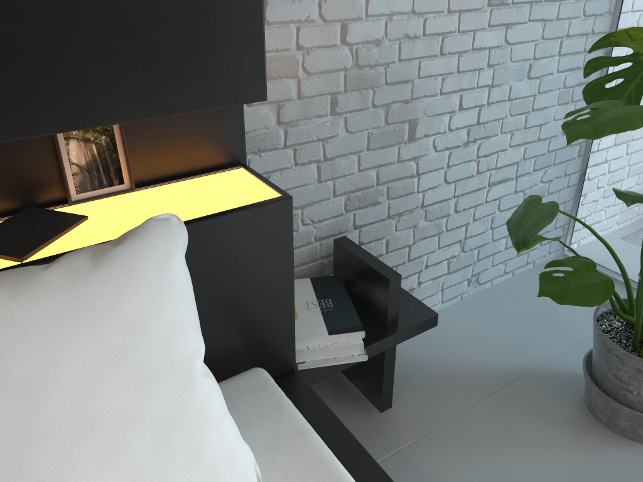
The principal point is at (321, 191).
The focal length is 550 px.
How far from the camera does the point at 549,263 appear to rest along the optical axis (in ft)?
5.00

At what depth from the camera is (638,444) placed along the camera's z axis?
149cm

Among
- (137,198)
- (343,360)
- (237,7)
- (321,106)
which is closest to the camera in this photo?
(237,7)

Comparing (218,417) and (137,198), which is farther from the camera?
(137,198)

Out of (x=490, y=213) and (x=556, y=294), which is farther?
(x=490, y=213)

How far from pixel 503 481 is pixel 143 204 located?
111 cm

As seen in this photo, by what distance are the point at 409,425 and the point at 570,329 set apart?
751mm

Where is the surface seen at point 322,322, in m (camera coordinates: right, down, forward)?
(0.00, 0.32, 1.36)

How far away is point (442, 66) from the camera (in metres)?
1.61

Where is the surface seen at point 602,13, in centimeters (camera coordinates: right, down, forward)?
(99, -63, 196)

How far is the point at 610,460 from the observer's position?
144 cm

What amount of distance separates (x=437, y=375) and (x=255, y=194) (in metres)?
0.98

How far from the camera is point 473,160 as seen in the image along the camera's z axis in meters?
1.84

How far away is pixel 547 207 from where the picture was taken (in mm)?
1304

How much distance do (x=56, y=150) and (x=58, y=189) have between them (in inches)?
3.3

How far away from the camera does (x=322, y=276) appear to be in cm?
163

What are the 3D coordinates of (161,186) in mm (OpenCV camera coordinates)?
(-325, -10, 1129)

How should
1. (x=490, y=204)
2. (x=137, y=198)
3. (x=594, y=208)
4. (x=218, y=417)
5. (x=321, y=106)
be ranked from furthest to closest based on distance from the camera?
(x=594, y=208), (x=490, y=204), (x=321, y=106), (x=137, y=198), (x=218, y=417)

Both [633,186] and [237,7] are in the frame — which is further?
[633,186]

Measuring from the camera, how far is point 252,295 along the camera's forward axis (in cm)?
112

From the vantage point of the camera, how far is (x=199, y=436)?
77 centimetres

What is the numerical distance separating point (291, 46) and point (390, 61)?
317 mm

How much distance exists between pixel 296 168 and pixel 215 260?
0.47m
